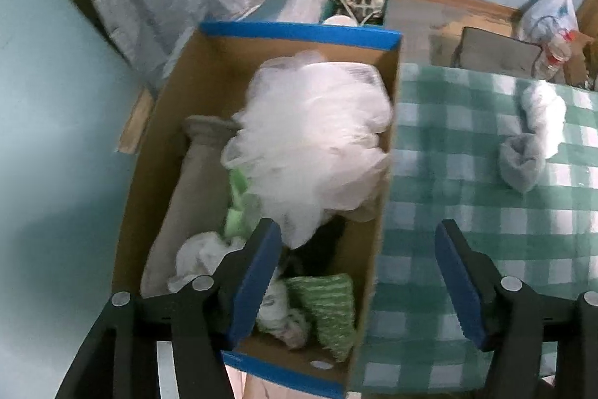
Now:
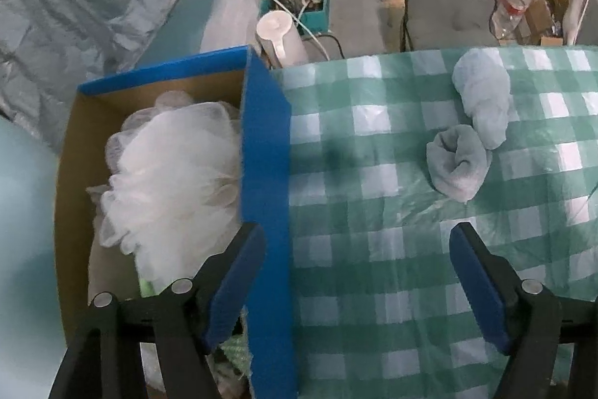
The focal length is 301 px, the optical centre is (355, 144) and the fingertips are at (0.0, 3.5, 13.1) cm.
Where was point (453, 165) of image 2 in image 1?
[521, 161]
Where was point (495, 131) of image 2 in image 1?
[550, 145]
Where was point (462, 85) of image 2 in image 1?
[529, 106]
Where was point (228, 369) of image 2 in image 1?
[299, 315]
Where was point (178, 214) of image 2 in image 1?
[321, 151]
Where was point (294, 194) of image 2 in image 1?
[393, 164]
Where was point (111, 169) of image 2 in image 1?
[250, 100]
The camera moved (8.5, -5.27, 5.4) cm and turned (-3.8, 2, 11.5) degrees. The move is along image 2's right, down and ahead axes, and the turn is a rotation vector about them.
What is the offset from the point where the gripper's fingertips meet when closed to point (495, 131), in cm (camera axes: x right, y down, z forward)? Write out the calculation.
Match in image 1: (550, 145)
Lens distortion: too large to triangulate
Depth ~ 24.5 cm
Right of the camera ~ 12.3 cm
Down from the camera ~ -1.1 cm
Offset = (right, down, depth) - fingertips = (12.3, -1.1, 24.5) - (0.0, 3.5, 13.1) = (12.3, -4.6, 11.4) cm
Between the fingers? no
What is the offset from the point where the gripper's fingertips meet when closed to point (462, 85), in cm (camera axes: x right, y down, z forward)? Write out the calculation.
Match in image 1: (529, 106)
Lens distortion: too large to triangulate
Depth ~ 26.6 cm
Right of the camera ~ 10.0 cm
Down from the camera ~ -5.5 cm
Offset = (right, down, depth) - fingertips = (10.0, -5.5, 26.6) - (0.0, 3.5, 13.1) = (10.0, -9.0, 13.5) cm
Between the fingers? no
